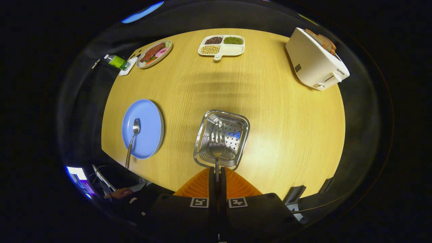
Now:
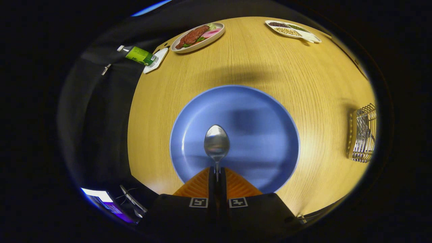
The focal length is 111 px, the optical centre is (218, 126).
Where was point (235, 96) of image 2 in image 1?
[147, 105]
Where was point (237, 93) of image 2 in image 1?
[148, 103]
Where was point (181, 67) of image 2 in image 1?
[137, 79]
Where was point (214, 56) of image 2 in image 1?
[152, 76]
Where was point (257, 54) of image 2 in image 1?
[170, 77]
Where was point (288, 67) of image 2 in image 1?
[181, 86]
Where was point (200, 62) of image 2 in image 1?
[145, 79]
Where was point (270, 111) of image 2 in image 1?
[157, 113]
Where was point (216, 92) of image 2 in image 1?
[140, 102]
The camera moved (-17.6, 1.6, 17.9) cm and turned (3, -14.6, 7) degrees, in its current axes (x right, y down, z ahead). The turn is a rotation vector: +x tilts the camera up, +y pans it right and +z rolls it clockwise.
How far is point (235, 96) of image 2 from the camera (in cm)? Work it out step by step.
Same point in image 1: (147, 105)
Lens distortion: too large to triangulate
Estimated depth ≈ 16.7 cm
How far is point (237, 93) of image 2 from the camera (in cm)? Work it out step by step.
Same point in image 1: (148, 103)
Lens distortion: too large to triangulate
Estimated depth ≈ 16.2 cm
